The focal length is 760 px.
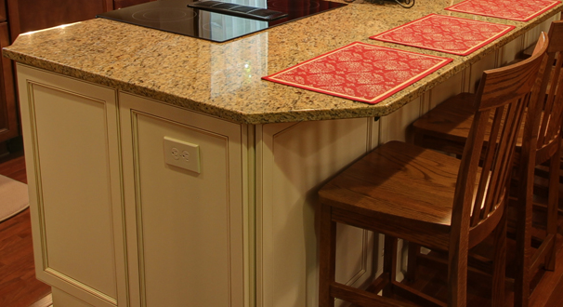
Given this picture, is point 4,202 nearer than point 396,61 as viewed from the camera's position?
No

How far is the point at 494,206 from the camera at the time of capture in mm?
2036

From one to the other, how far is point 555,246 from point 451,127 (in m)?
0.70

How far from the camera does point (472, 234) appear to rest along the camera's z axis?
6.29 ft

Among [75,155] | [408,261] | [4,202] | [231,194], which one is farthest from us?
[4,202]

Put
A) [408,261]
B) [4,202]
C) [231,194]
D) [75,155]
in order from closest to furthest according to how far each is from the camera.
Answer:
[231,194]
[75,155]
[408,261]
[4,202]

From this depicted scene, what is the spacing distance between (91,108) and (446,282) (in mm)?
1430

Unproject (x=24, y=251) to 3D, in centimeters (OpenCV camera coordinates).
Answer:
(-98, 38, 304)

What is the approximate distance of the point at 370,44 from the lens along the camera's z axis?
2.31m

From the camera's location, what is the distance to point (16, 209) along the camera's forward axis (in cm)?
335

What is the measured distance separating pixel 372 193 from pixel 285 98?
39cm

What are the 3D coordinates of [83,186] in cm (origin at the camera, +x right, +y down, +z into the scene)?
(-57, 10, 228)

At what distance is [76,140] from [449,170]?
1.07 m

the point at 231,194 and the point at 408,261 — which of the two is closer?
the point at 231,194

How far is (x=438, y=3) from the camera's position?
2964mm

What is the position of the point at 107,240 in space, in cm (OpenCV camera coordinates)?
(-51, 26, 229)

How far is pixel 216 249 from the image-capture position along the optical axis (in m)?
2.00

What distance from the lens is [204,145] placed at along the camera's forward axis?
6.25 ft

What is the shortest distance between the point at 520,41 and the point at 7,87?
2508 mm

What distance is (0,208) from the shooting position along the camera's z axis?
3358 mm

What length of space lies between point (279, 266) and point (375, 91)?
54 cm

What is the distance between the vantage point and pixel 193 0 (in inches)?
116

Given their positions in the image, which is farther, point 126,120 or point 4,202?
point 4,202
